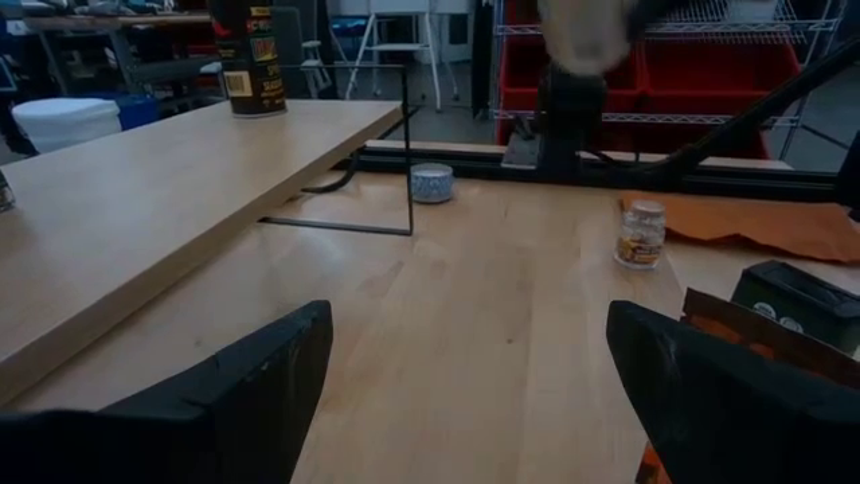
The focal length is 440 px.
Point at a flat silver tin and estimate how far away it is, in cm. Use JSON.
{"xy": [430, 182], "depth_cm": 57.9}
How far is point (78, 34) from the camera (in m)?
3.05
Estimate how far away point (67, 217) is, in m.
0.20
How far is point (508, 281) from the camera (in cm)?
41.9
